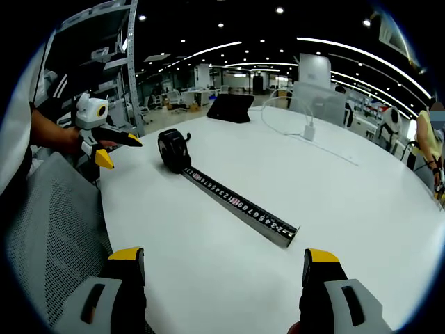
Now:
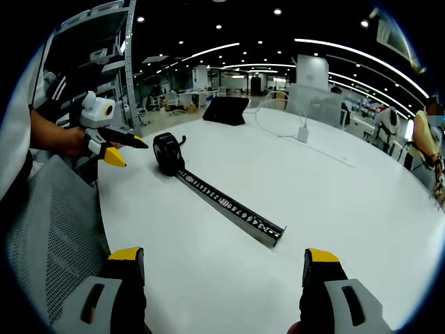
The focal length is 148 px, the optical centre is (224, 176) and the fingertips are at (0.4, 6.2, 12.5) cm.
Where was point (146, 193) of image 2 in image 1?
[149, 191]
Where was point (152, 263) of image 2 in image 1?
[154, 262]
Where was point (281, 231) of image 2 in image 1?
[294, 231]
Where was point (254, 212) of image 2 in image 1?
[266, 211]
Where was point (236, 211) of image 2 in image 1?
[247, 210]
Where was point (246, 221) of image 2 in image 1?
[258, 221]
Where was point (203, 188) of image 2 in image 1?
[211, 186]
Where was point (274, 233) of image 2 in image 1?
[288, 233]
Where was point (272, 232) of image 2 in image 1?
[285, 232]
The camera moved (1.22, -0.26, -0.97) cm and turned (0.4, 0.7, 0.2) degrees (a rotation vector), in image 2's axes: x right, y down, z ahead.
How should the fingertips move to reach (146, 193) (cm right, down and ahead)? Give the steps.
In image 1: (149, 191)
Lens distortion: small
With the camera's turn undone = (149, 191) rotated by (-0.4, -0.7, -0.2) degrees = (147, 192)
Disparity in x = 147 − 146 = 1 px, too small to triangulate
Depth ≈ 26.3 cm
Right of the camera ≈ -15.6 cm
Down from the camera ≈ 3.3 cm
Offset = (right, down, depth) − fingertips = (-15.6, 3.3, 26.3) − (0.4, 6.2, 12.5) = (-16.0, -2.9, 13.8) cm
Is that point where the fingertips would close? no
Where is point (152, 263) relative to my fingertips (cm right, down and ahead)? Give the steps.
In image 1: (154, 262)
Lens distortion: too large to triangulate
Depth ≈ 15.1 cm
Right of the camera ≈ -9.4 cm
Down from the camera ≈ 11.2 cm
Offset = (right, down, depth) − fingertips = (-9.4, 11.2, 15.1) − (0.4, 6.2, 12.5) = (-9.8, 5.0, 2.6) cm
Is that point where the fingertips would close? no
